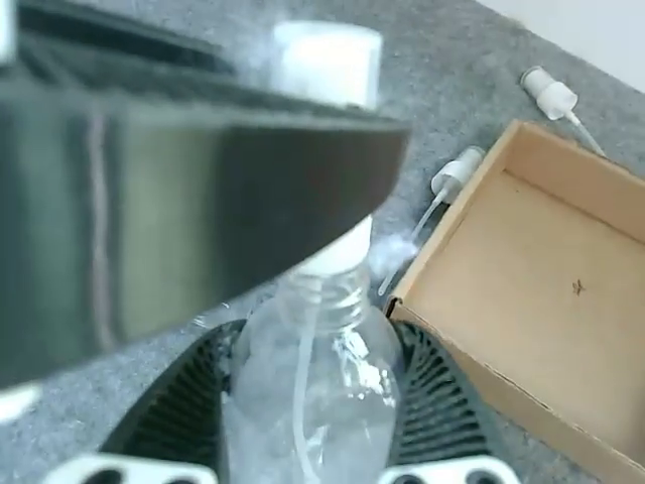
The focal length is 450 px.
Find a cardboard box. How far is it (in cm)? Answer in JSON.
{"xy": [527, 277], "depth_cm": 27.3}
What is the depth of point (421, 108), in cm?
34.9
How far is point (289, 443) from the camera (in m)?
0.10
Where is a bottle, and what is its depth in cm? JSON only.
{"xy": [318, 362], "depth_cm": 9.9}
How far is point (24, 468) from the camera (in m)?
0.21
